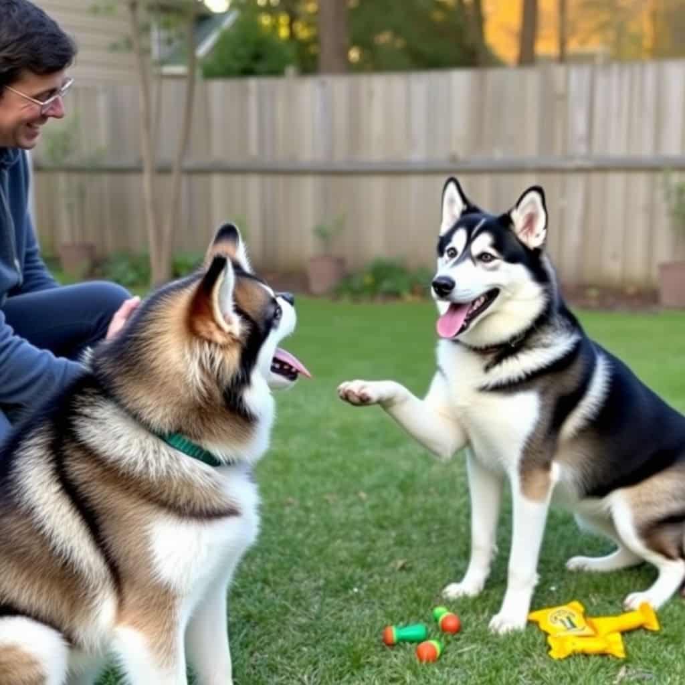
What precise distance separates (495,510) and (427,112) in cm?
754

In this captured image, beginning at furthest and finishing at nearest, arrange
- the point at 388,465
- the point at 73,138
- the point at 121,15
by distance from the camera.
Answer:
the point at 121,15 > the point at 73,138 > the point at 388,465

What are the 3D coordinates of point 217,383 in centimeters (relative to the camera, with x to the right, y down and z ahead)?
(-32, 11, 213)

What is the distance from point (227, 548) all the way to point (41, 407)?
0.66m

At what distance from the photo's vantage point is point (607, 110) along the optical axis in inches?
368

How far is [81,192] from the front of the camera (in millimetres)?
11750

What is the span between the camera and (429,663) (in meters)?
2.72

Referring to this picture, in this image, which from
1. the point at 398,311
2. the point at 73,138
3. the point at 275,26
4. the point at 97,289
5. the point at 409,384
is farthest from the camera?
the point at 275,26

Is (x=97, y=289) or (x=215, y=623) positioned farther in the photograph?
(x=97, y=289)

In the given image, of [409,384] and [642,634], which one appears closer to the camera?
[642,634]

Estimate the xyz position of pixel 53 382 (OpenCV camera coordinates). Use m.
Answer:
(-0.90, 0.13, 2.60)

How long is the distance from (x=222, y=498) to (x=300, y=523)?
1828 millimetres

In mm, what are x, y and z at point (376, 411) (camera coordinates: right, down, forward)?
(252, 506, 6078)

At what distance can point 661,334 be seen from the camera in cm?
786

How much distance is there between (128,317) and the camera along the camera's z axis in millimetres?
2336

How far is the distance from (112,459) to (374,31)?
742 inches

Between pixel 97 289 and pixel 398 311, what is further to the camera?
pixel 398 311

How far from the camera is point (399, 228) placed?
10.3 meters

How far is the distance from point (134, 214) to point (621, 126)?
6.56 meters

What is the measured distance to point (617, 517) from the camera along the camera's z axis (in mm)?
3152

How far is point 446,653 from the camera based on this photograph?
280 centimetres

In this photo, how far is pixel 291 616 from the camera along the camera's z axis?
3.09 m

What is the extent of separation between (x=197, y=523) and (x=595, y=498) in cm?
171
